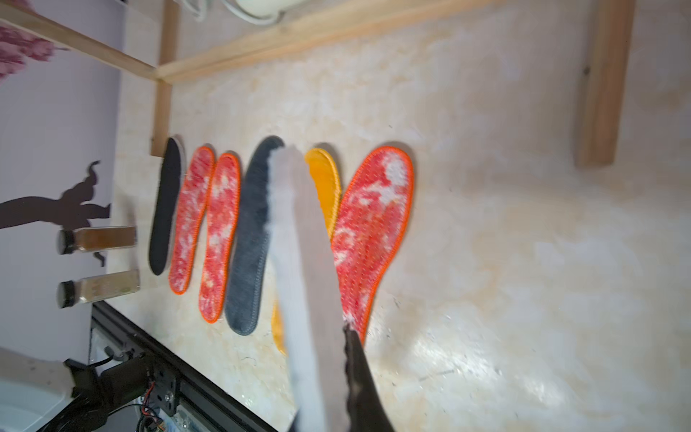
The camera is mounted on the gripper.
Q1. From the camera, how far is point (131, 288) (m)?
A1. Approximately 0.492 metres

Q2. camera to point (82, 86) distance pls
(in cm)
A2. Approximately 56.9 centimetres

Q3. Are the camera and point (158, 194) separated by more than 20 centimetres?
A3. Yes

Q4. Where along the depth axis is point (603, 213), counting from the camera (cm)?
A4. Approximately 17.2 centimetres

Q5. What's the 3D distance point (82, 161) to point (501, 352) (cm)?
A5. Approximately 87.3 centimetres

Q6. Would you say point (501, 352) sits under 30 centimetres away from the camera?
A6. Yes

